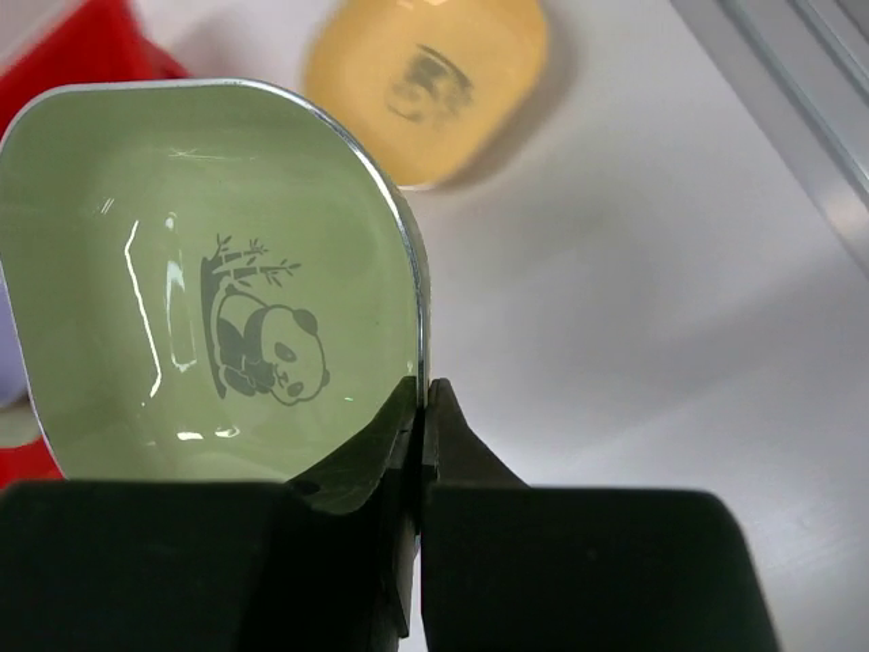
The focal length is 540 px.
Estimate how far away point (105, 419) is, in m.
0.185
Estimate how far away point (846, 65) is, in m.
0.298
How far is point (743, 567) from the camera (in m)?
0.031
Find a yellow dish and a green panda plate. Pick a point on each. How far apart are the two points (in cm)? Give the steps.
Yellow dish: at (424, 78), depth ≈ 36.6 cm
Green panda plate: at (212, 258), depth ≈ 17.4 cm
Offset across the image ≈ 16.0 cm
Depth offset = 36.6 - 17.4 = 19.2 cm
Straight-line distance = sqrt(offset across the image^2 + depth offset^2) = sqrt(16.0^2 + 19.2^2) = 25.0 cm
